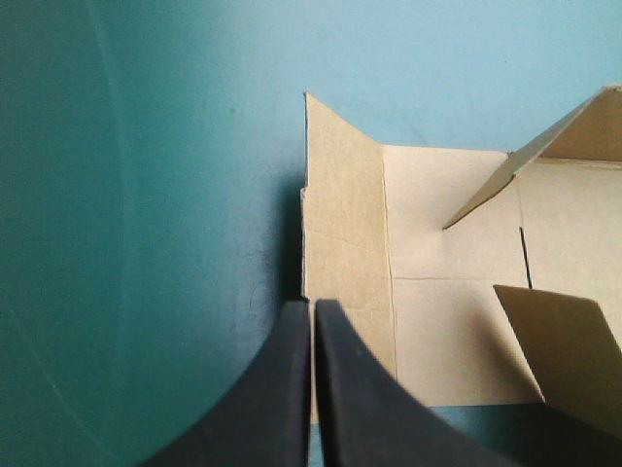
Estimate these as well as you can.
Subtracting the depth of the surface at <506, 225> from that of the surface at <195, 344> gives -2.2 inches.
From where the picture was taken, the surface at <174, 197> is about 12.5 inches away.
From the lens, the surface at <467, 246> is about 13.5 inches away.
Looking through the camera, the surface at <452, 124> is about 14.7 inches away.
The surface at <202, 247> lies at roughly 12.3 inches from the camera.
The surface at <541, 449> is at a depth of 12.3 inches.
